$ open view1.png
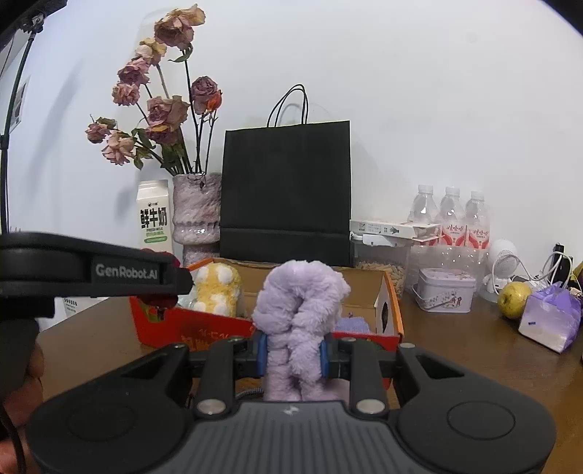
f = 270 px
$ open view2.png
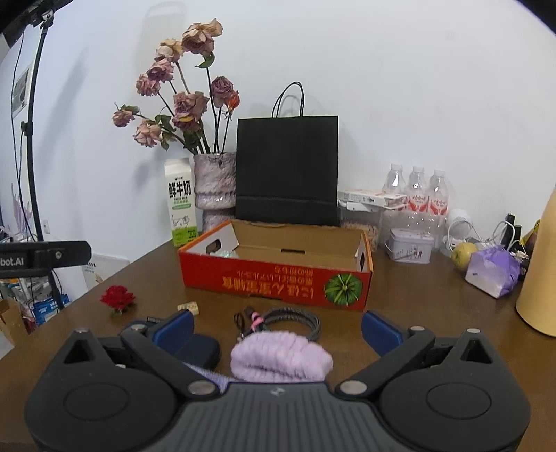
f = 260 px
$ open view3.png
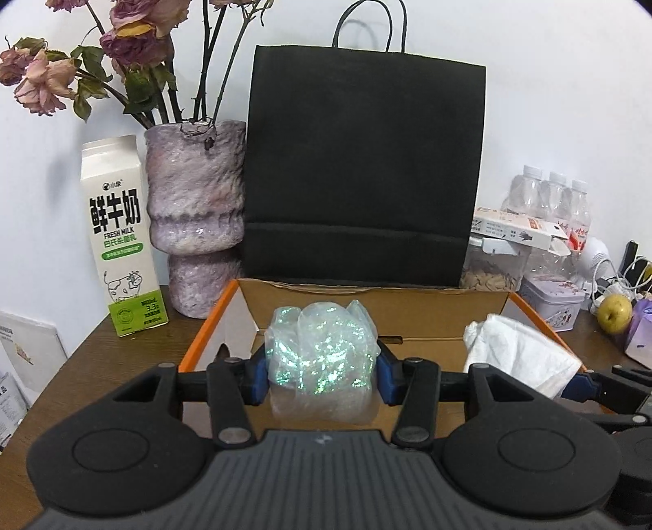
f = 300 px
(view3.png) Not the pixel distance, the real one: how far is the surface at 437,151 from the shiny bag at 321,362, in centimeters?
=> 25.7 centimeters
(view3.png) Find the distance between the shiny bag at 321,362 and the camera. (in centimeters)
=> 11.5 centimeters
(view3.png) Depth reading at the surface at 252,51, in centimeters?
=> 32.8 centimeters
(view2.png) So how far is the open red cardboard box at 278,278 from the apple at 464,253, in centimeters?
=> 42.9 centimeters
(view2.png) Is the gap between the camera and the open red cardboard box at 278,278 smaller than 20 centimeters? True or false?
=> false
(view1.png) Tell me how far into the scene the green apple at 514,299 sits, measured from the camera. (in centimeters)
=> 34.5 centimeters
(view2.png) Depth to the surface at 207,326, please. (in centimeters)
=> 34.9 centimeters
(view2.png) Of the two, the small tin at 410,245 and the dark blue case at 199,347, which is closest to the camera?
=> the dark blue case
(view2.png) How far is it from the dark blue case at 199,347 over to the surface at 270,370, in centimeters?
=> 8.8 centimeters
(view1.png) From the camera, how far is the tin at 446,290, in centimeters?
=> 41.3 centimeters
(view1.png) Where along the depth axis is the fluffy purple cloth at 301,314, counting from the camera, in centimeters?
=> 11.3 centimeters
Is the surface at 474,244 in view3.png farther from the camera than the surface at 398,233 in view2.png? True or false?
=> false
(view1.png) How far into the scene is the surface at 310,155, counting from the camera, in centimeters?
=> 44.3 centimeters
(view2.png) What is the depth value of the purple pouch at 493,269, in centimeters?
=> 38.2 centimeters
